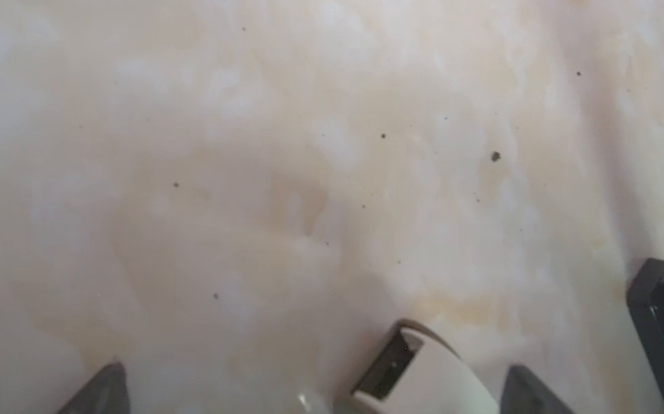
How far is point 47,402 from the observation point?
9.7 centimetres

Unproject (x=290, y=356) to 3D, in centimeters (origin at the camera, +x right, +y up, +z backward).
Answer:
(-1.1, -3.5, -12.7)

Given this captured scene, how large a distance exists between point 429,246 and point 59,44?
11.8 centimetres

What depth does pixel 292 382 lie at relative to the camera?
4.99 inches

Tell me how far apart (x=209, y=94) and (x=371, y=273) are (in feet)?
0.223

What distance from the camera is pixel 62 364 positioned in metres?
0.098

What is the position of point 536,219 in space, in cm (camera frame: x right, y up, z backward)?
(7.9, -0.3, -18.6)

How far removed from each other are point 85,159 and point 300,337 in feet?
0.226

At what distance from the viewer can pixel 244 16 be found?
0.121 metres

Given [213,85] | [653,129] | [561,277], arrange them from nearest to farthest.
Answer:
[213,85] → [561,277] → [653,129]

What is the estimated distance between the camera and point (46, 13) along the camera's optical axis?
0.095 meters

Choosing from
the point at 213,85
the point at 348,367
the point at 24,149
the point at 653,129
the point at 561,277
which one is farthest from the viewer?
the point at 653,129

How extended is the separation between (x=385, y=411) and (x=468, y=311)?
60 millimetres

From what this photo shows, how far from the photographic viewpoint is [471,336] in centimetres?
16.3

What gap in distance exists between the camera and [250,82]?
4.77 inches

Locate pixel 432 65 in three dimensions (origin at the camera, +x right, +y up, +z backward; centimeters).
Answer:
(3.5, 4.8, -15.9)

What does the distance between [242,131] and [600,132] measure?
17.7 cm

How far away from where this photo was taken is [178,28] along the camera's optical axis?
0.111 metres

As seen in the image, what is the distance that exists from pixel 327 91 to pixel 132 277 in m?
0.071

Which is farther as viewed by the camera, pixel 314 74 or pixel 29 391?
pixel 314 74

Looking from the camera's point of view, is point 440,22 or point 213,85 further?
point 440,22

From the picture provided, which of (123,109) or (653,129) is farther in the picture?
(653,129)

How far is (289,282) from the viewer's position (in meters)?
0.127
